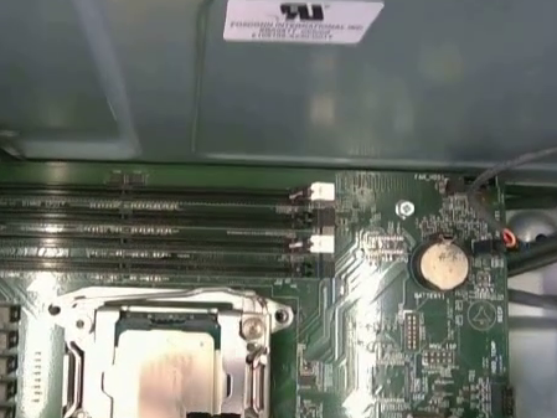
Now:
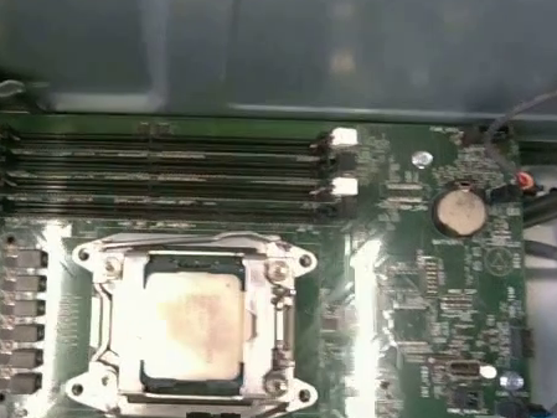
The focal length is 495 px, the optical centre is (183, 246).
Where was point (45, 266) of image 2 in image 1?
[15, 320]
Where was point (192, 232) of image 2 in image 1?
[166, 286]
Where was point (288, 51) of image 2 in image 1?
[259, 115]
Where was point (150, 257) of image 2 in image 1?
[123, 313]
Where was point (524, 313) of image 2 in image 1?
[505, 369]
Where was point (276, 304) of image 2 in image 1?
[250, 362]
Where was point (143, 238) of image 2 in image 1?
[115, 293]
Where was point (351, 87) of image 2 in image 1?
[329, 142]
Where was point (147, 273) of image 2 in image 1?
[119, 329]
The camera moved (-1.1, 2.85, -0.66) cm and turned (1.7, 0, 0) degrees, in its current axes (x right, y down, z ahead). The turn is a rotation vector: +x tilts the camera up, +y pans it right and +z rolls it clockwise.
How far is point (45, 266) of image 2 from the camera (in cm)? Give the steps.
Same point in image 1: (15, 320)
Lens distortion: small
Corrected for the turn = (15, 320) rotated by (-1.7, 0, 0) degrees = (14, 335)
Disparity in y = 335 - 266 = 69 px
Pixels from centre = 335 - 246 = 89 px
Depth = (focal length · move down - pixels from centre · move ahead) / disparity = (495 · 2.85 - 89 · (-0.66)) / 69 = (1410.75 - (-58.74)) / 69 = 1469.49 / 69 = 21.3 cm
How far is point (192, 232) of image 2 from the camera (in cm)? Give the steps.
Same point in image 1: (166, 286)
Lens distortion: small
Corrected for the turn = (166, 286) rotated by (-1.7, 0, 0) degrees = (166, 301)
Disparity in y = 301 - 232 = 69 px
Pixels from centre = 301 - 246 = 55 px
Depth = (focal length · move down - pixels from centre · move ahead) / disparity = (495 · 2.85 - 55 · (-0.66)) / 69 = (1410.75 - (-36.3)) / 69 = 1447.05 / 69 = 21.0 cm
